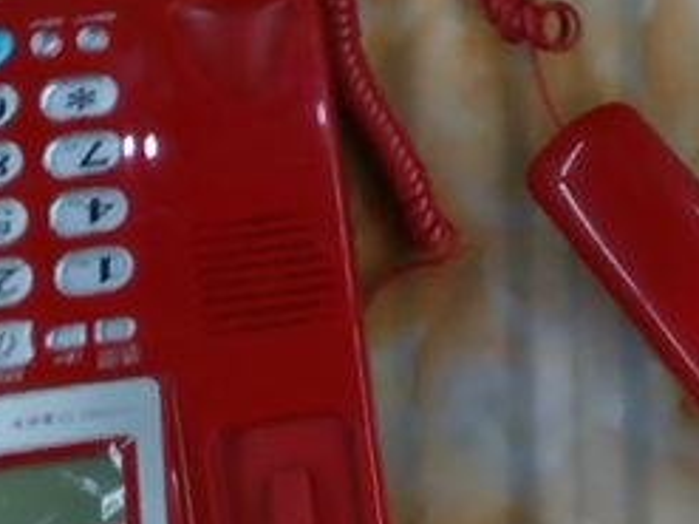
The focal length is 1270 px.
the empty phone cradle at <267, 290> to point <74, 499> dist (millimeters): 85
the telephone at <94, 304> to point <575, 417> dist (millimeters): 166
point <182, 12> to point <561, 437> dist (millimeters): 191
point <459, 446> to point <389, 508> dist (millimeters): 33
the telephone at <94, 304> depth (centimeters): 40.7
